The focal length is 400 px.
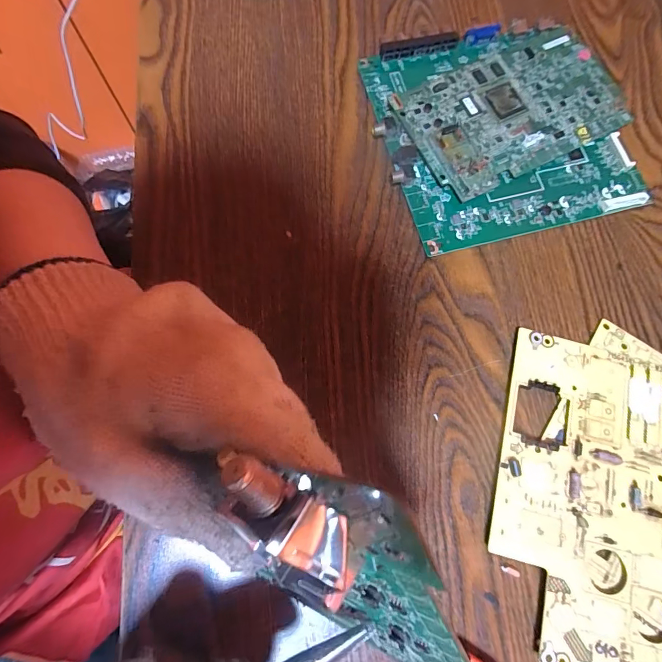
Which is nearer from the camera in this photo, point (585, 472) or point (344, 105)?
point (585, 472)

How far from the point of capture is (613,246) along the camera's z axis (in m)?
0.30

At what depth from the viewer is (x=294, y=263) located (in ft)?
0.95

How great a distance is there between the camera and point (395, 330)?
0.913 ft

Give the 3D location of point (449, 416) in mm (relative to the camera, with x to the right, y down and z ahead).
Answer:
(79, 57, 267)

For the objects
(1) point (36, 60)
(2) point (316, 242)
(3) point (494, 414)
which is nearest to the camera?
(3) point (494, 414)

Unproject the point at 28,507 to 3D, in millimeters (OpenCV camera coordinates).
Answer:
(-155, 90, 206)

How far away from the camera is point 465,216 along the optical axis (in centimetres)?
29.7

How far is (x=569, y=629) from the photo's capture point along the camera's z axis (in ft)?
0.75

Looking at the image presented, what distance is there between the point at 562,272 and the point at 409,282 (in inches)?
4.50

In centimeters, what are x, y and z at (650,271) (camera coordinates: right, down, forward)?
(23.7, -4.4, 29.7)

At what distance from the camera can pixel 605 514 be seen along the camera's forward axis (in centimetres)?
24.6

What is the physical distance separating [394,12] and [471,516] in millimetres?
394

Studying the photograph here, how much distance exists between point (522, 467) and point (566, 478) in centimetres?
2.7

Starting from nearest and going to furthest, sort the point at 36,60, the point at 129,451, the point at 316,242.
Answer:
the point at 129,451
the point at 316,242
the point at 36,60

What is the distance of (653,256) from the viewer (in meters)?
0.30

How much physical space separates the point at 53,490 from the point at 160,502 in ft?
0.48

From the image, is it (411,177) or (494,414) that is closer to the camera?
(494,414)

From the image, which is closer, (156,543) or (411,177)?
(156,543)

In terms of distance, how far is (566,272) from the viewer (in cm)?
29.5

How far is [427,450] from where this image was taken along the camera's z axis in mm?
262

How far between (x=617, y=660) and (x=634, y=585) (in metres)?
0.04

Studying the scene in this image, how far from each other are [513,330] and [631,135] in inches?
7.61
